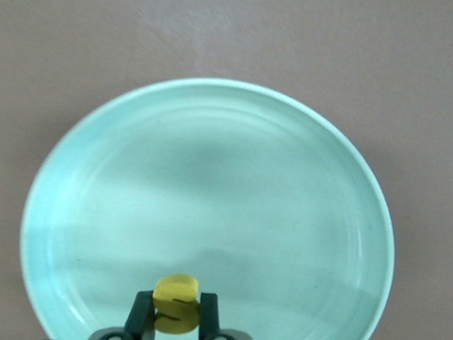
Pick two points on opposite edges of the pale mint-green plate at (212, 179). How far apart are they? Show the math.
Real span ≈ 18.8 cm
Edges: (26, 205), (392, 233)
Apparent span = √((392 − 26)² + (233 − 205)²) = 367 px
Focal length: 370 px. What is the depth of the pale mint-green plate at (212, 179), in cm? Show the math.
Distance = focal length × real span / apparent span = 370 × 18.8 / 367 = 19.0 cm
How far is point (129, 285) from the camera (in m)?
0.223
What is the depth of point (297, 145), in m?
0.195
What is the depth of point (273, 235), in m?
0.212
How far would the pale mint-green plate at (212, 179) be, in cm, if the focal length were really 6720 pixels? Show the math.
Distance = focal length × real span / apparent span = 6720 × 18.8 / 367 = 344.2 cm
